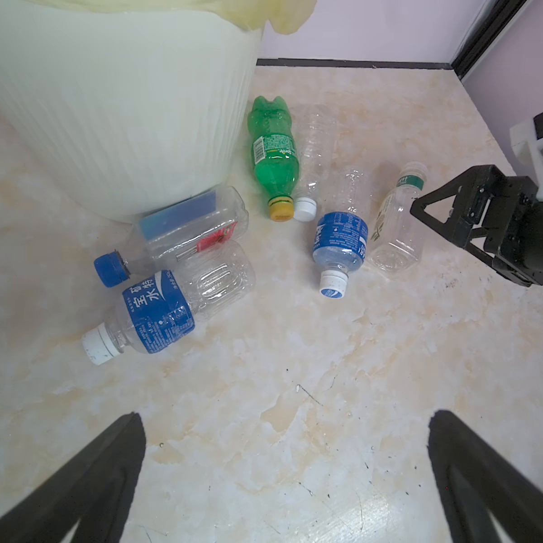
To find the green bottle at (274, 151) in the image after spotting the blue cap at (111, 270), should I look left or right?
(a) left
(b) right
b
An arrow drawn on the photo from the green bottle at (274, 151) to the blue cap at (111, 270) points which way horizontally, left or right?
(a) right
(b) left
b
